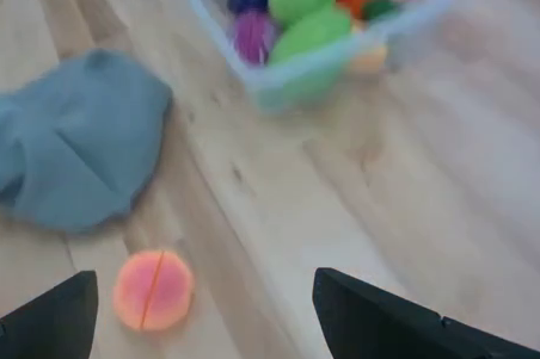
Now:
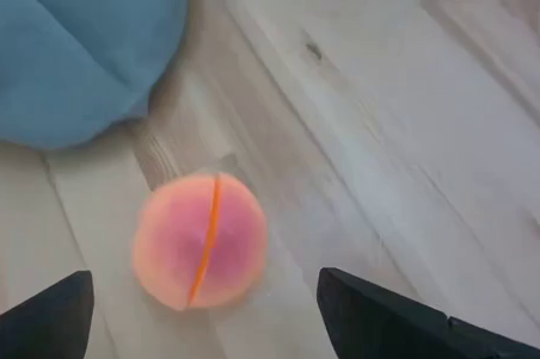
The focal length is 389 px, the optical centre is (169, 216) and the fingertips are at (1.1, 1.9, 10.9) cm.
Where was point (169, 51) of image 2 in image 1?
[146, 174]
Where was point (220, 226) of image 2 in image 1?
[160, 280]
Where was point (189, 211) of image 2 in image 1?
[145, 272]
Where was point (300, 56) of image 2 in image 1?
[228, 177]
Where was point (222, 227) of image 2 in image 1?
[162, 281]
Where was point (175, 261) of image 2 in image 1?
[135, 300]
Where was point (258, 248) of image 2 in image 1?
[184, 295]
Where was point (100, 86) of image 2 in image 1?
[102, 194]
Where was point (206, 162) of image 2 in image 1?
[166, 243]
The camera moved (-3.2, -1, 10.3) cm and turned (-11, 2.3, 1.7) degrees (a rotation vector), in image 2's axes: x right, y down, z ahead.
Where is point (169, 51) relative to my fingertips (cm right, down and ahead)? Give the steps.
Match in image 1: (146, 174)
Lens distortion: small
With the camera's turn undone = (146, 174) rotated by (11, -2.3, -1.7) degrees = (127, 97)
Parallax in y = 97 - 51 = 46 px
Pixels from centre = 97 - 216 = -119 px
Depth = (focal length * move down - pixels from centre * move ahead) / parallax = (389 * (-1) - (-119) * 10.3) / 46 = (-389 - (-1225.7)) / 46 = 836.7 / 46 = 18.2 cm
Right of the camera = (x - centre x) * depth / focal length = (169 - 169) * 18.2 / 389 = 0.0 cm
Down from the camera = (y - centre y) * depth / focal length = (51 - 216) * 18.2 / 389 = -7.7 cm
From the fingertips = (right, down, depth) - fingertips = (0.0, -7.7, 18.2) - (1.1, 1.9, 10.9) = (-1.1, -9.6, 7.3) cm
Would the fingertips close on that exact spot? no
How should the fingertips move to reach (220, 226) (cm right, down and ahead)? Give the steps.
Match in image 1: (160, 280)
Lens distortion: small
With the camera's turn undone = (160, 280) rotated by (11, -2.3, -1.7) degrees = (145, 205)
Parallax in x = 145 - 220 = -75 px
Pixels from centre = 145 - 169 = -24 px
Depth = (focal length * move right - pixels from centre * move ahead) / parallax = (389 * (-3.2) - (-24) * 10.3) / (-75) = (-1244.8 - (-247.2)) / (-75) = -997.6 / (-75) = 13.3 cm
Right of the camera = (x - centre x) * depth / focal length = (220 - 169) * 13.3 / 389 = 1.7 cm
Down from the camera = (y - centre y) * depth / focal length = (226 - 216) * 13.3 / 389 = 0.3 cm
From the fingertips = (right, down, depth) - fingertips = (1.7, 0.3, 13.3) - (1.1, 1.9, 10.9) = (0.6, -1.6, 2.4) cm
Would the fingertips close on that exact spot? no
